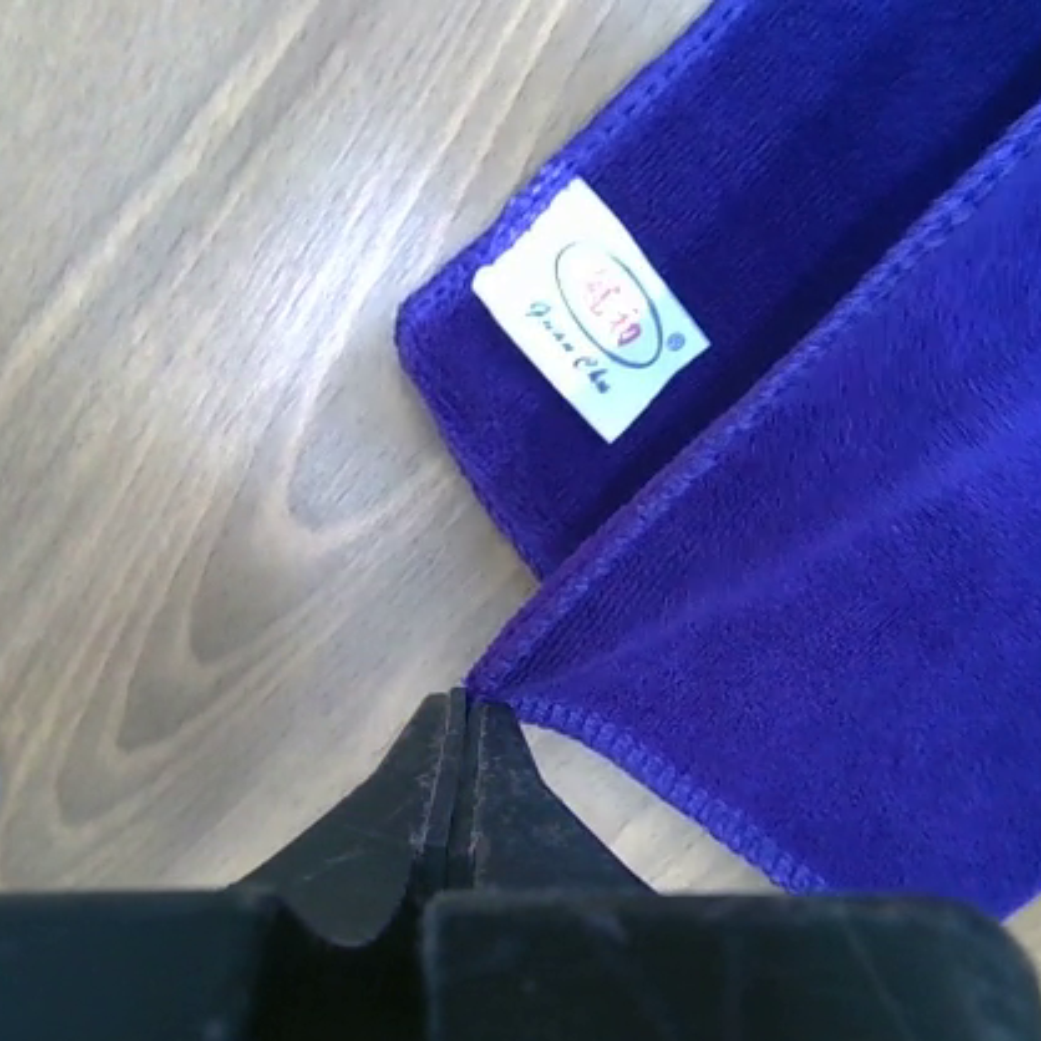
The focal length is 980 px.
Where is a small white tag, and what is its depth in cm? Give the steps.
Location: (576, 292)
Opposite edges: (523, 234), (663, 386)
Span in the image = sqrt((663 - 523)^2 + (386 - 234)^2) = 207 px
Real span: about 3.4 cm
Depth = focal length * real span / span in the image = 980 * 3.4 / 207 = 16.1 cm
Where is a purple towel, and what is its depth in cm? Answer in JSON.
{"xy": [925, 579], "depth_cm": 18.1}
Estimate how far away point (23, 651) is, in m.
0.192
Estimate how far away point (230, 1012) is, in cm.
3.6
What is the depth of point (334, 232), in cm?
16.1
